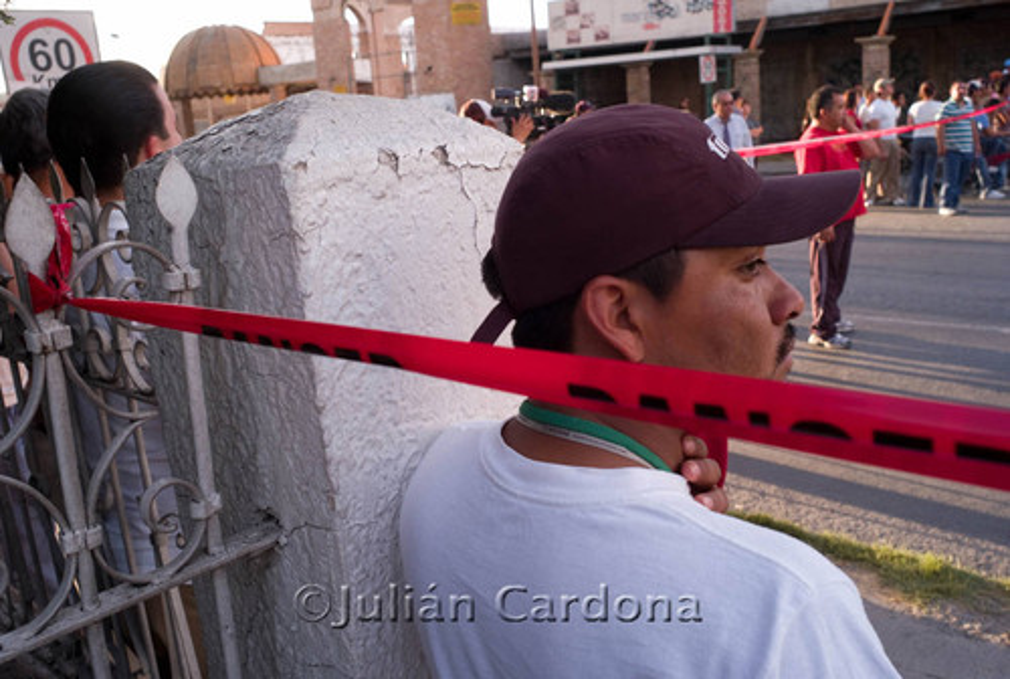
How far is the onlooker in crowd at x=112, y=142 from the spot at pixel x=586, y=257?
1.23 m
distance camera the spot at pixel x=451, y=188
2.44 m
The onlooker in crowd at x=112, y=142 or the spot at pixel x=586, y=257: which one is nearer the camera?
The spot at pixel x=586, y=257
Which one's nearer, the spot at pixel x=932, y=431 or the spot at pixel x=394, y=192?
The spot at pixel x=932, y=431
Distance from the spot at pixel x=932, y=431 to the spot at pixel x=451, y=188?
0.94 m
